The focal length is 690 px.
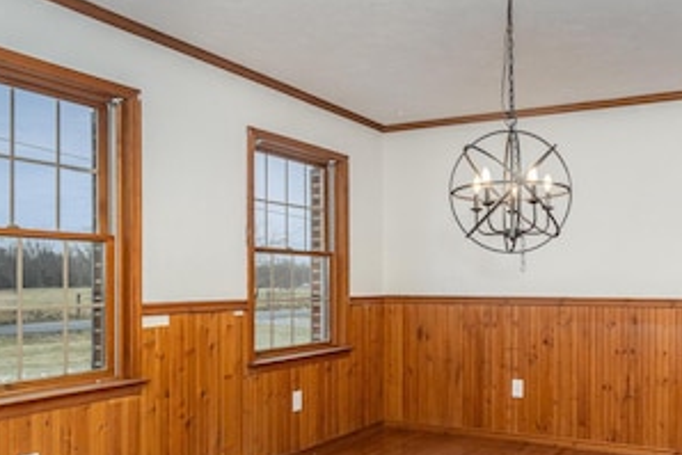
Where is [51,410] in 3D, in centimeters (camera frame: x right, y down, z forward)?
(-126, 83, 327)

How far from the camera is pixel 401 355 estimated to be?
5504 millimetres

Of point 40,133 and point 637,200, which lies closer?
point 40,133

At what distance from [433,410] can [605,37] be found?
10.2 feet

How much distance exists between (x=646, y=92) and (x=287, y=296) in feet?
9.25

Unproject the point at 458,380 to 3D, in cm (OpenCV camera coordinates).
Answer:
(93, 120, 521)

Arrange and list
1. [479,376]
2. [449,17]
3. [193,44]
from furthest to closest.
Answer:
[479,376] → [193,44] → [449,17]

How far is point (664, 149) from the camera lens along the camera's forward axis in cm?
447

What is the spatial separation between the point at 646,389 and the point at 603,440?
0.49 metres

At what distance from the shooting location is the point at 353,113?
5385 mm

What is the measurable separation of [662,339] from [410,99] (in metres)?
2.43

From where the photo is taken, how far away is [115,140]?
375 centimetres

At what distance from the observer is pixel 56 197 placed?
353cm

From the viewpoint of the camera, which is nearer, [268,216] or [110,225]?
[110,225]

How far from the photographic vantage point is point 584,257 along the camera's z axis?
15.5 ft

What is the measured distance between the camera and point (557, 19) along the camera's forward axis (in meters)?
3.36

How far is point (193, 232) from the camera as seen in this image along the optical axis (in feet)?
13.3

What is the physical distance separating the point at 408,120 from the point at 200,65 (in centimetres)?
189

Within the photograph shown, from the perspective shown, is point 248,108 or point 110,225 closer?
point 110,225

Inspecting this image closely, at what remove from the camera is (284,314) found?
15.9 feet

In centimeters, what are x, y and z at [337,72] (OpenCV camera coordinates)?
(1, -94, 442)

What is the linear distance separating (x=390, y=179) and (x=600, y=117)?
1799 millimetres

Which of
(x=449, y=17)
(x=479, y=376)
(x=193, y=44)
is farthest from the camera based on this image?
(x=479, y=376)
